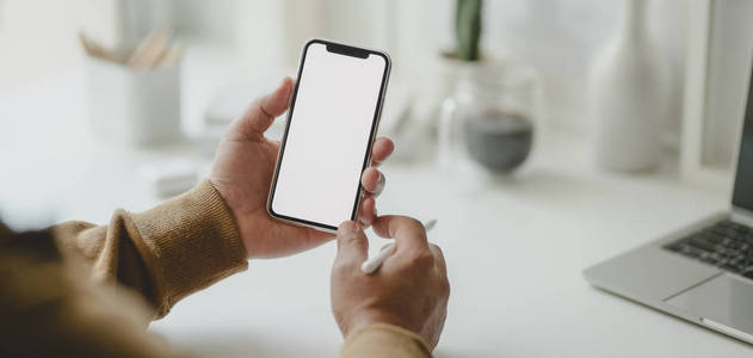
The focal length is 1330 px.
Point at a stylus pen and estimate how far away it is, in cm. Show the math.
Location: (388, 252)
Edge pixels: (360, 270), (436, 220)
Size in pixels = sqrt((436 - 360)^2 + (270 - 220)^2) = 91 px
True size: about 6.4 cm
Distance = focal length * true size / size in pixels = 1330 * 6.4 / 91 = 93.5 cm
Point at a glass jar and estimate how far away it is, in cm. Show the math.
Location: (489, 118)
Edge pixels: (460, 171), (520, 65)
Size in pixels = sqrt((520 - 460)^2 + (171 - 65)^2) = 122 px
True size: about 12.2 cm
Distance = focal length * true size / size in pixels = 1330 * 12.2 / 122 = 133.0 cm
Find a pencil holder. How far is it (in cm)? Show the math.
Location: (134, 103)
Edge pixels: (86, 84), (179, 118)
Size in pixels = sqrt((179 - 86)^2 + (118 - 84)^2) = 99 px
True size: about 10.4 cm
Distance = focal length * true size / size in pixels = 1330 * 10.4 / 99 = 139.7 cm
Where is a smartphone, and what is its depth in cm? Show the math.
Location: (327, 135)
Edge pixels: (306, 226), (351, 47)
Size in pixels = sqrt((351 - 306)^2 + (226 - 47)^2) = 185 px
True size: about 15.1 cm
Distance = focal length * true size / size in pixels = 1330 * 15.1 / 185 = 108.6 cm
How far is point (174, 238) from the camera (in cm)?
104.2
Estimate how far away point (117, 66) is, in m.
1.371
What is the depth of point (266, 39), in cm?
162.1
